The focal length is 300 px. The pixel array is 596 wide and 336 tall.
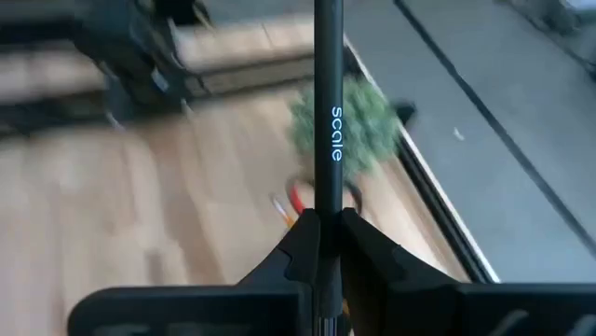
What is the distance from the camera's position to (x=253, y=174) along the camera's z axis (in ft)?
1.48

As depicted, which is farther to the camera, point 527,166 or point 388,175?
point 527,166

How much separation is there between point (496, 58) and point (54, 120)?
2.49m

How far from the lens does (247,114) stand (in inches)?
19.69

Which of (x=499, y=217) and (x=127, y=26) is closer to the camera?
(x=127, y=26)

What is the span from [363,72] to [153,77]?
364 mm

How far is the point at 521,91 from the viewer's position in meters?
1.97

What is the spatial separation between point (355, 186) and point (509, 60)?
228.1 centimetres

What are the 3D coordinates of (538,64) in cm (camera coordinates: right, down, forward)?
(166.9, -73.0, 212.5)

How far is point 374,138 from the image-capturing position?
1.233ft

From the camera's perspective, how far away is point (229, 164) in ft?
1.48

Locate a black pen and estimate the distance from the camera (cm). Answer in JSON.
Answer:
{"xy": [326, 104], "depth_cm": 9.5}

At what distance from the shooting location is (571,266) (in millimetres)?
1425

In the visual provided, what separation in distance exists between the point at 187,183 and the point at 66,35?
22.1cm

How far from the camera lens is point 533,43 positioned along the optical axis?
223.9cm

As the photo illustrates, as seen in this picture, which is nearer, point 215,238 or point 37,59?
point 215,238

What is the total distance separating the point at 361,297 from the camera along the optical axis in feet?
0.24

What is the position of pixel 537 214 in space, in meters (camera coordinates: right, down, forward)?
(1.204, 0.238, 1.539)
